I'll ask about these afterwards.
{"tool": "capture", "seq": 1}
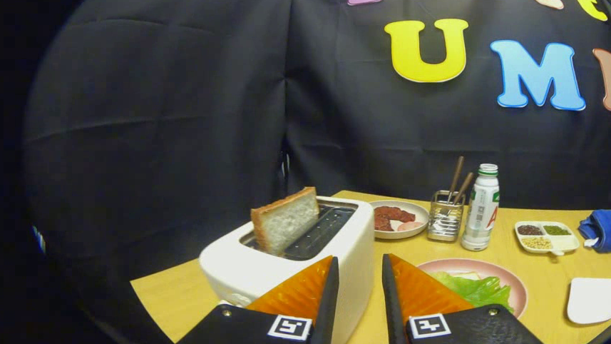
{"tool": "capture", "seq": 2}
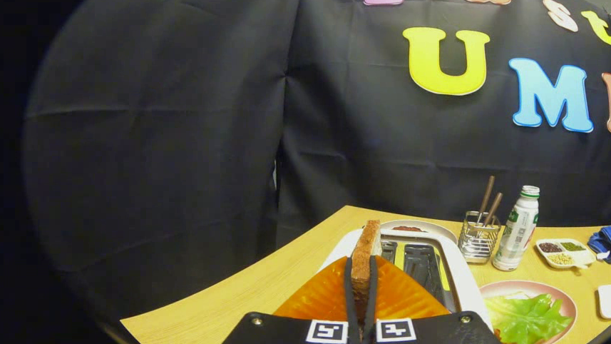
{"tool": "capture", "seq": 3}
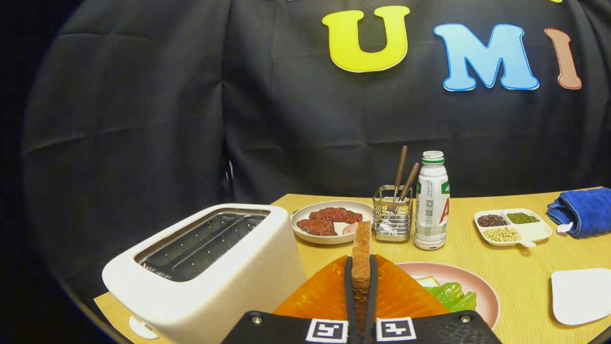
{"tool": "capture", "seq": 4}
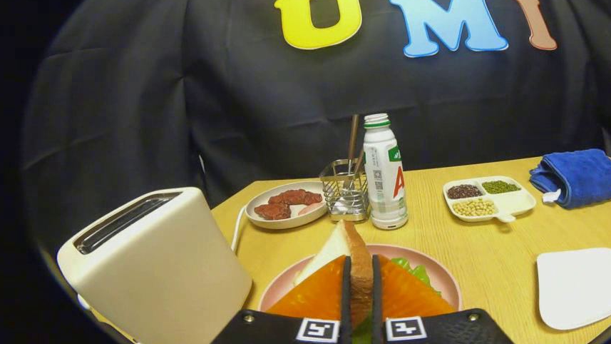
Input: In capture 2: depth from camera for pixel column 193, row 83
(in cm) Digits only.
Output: 60.1
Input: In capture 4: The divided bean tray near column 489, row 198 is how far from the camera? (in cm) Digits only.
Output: 30.8
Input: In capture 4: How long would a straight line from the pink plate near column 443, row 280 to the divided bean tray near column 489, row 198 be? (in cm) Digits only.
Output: 22.9
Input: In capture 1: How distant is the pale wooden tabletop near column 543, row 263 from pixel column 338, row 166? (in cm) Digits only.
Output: 82.2
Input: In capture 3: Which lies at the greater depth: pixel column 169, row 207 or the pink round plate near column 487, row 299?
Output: pixel column 169, row 207
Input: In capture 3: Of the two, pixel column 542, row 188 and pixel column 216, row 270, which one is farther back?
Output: pixel column 542, row 188
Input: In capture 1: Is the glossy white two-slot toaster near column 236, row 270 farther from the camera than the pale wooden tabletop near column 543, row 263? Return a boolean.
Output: False
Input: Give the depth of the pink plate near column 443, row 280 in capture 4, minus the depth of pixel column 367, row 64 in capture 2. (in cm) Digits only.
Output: -58.4
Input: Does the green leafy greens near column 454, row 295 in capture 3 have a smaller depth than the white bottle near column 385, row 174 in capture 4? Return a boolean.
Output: True
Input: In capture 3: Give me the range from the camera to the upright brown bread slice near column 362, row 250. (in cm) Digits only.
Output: 13.8
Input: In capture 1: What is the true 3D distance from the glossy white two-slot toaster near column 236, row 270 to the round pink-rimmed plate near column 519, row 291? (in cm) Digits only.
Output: 36.6
